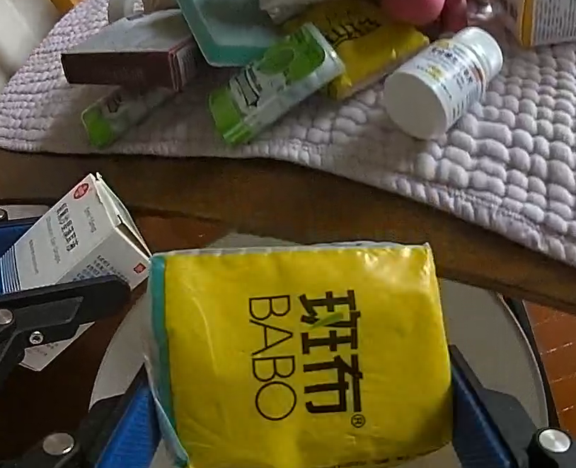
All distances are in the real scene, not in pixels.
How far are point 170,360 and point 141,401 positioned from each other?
0.01 metres

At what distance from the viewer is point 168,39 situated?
215 mm

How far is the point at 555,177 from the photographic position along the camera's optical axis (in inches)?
6.05

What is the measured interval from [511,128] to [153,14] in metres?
0.23

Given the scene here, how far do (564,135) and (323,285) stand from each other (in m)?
0.14

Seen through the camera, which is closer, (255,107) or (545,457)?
(545,457)

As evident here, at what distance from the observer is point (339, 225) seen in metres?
0.19

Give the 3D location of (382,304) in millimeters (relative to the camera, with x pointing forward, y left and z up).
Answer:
(98, -22, -16)

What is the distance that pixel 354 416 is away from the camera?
9.3cm

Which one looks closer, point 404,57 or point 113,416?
point 113,416

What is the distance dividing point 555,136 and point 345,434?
0.504ft

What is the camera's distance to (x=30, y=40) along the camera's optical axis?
1548 mm

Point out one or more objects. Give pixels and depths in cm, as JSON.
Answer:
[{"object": "yellow tissue pack", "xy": [306, 347], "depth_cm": 9.6}]

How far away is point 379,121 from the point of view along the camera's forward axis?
0.19 meters

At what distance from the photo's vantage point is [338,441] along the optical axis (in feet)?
0.30

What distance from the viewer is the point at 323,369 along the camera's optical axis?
9.5cm

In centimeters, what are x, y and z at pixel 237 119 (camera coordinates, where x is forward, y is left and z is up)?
(20.7, 2.5, 5.6)
